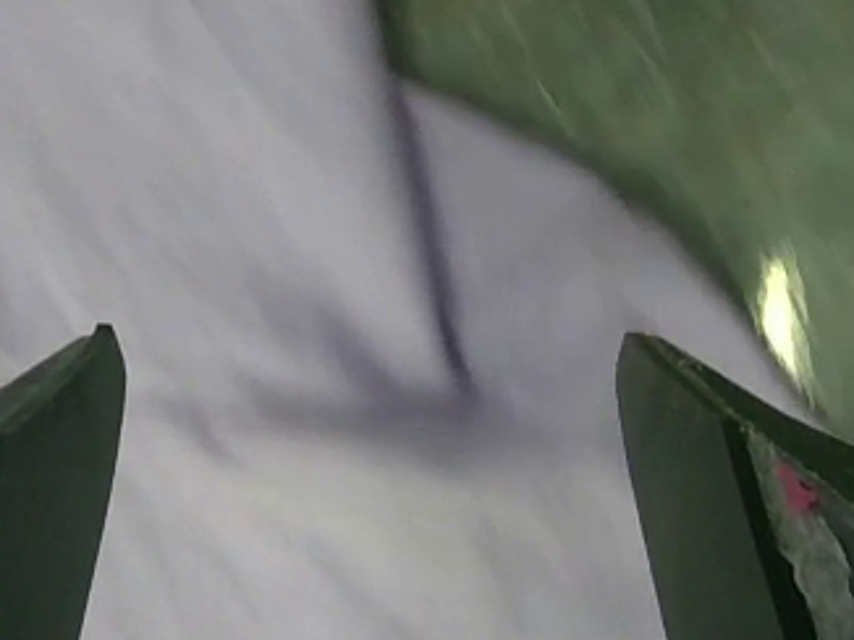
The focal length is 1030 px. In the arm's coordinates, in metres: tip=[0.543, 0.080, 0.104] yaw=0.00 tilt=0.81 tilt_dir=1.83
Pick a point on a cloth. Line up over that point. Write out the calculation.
Cloth: at (373, 622)
Going straight down, the gripper lands at: (469, 275)
Gap right in the image ≈ -0.024 m
Gap up in the image ≈ -0.087 m
Image right, in the arm's axes = (cos(yaw), sin(yaw)) = (cos(0.00), sin(0.00)) = (1.000, 0.000)
Image up, in the arm's axes = (-sin(yaw), cos(yaw)) = (0.000, 1.000)
Move = gap right × image right + gap up × image up = -0.024 × (1.000, 0.000) + (-0.087) × (0.000, 1.000) = (-0.024, -0.087) m
Target = tip + move = (0.543, 0.080) + (-0.024, -0.087) = (0.519, -0.007) m
Length of the move = √((-0.024)² + (-0.087)²) = 0.090 m
Lined up before moving (within 0.02 m)? 0.090 ≥ 0.02, so no
